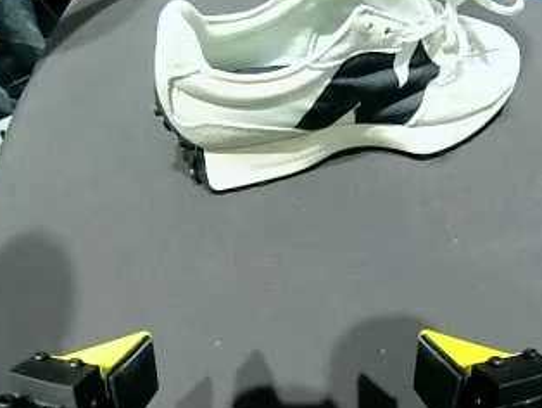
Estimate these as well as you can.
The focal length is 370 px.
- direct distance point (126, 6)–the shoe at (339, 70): 417 millimetres
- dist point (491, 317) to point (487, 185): 98 millimetres
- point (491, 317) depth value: 192 millimetres
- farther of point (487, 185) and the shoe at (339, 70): point (487, 185)
